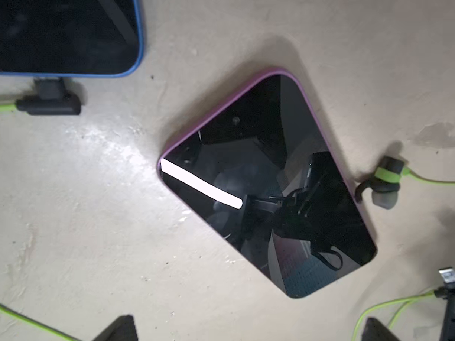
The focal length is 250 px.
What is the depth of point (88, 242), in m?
0.135
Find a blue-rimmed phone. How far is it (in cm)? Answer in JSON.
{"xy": [23, 22], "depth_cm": 7.8}
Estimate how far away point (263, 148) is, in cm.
11.6
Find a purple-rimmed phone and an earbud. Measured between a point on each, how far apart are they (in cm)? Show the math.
Purple-rimmed phone: pixel (267, 181), depth ~ 12.7 cm
Earbud: pixel (386, 181), depth ~ 13.8 cm
Offset in the image plane ~ 6.7 cm
Depth offset = 13.8 - 12.7 = 1.1 cm
Distance = sqrt(offset in the image plane**2 + depth offset**2) = sqrt(6.7**2 + 1.1**2) = 6.8 cm
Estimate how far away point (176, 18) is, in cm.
8.8
